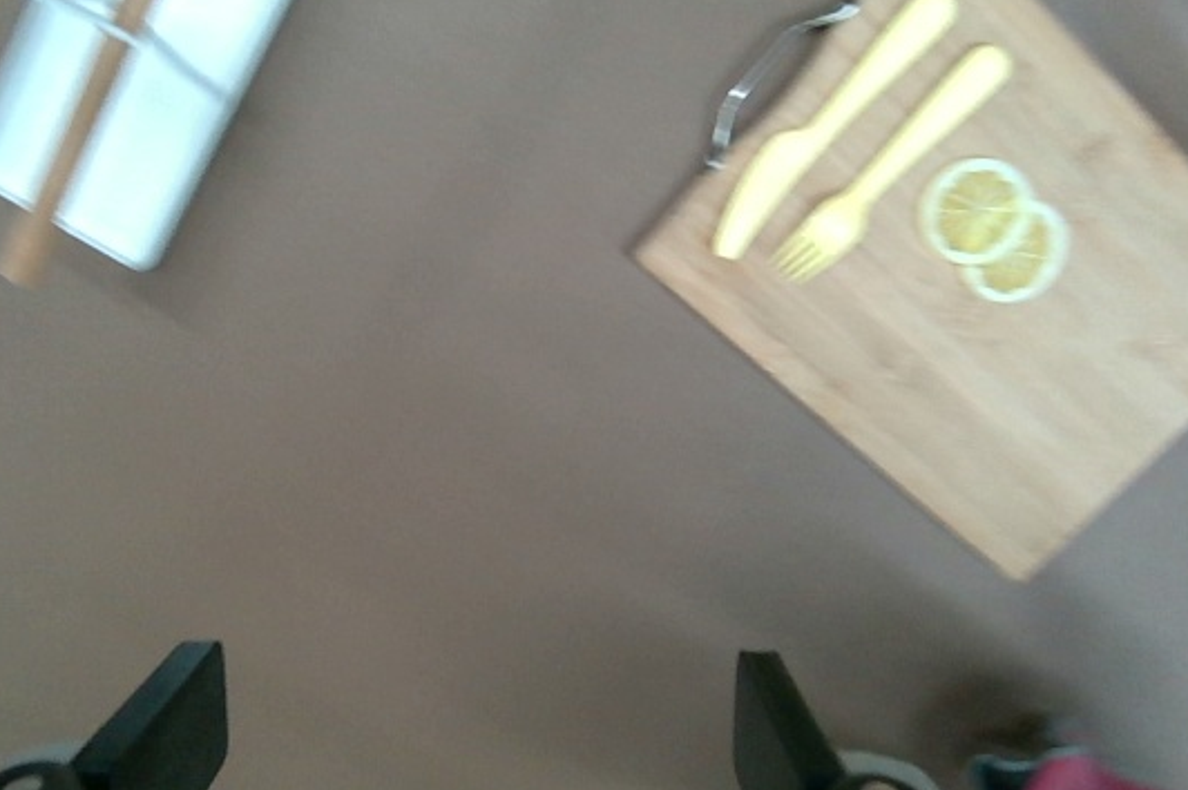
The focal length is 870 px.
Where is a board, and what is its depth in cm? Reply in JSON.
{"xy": [1066, 405], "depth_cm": 52.5}
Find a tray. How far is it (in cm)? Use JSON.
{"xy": [228, 41], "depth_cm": 44.7}
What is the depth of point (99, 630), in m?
0.55
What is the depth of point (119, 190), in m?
0.47
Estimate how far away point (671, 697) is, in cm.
58.0
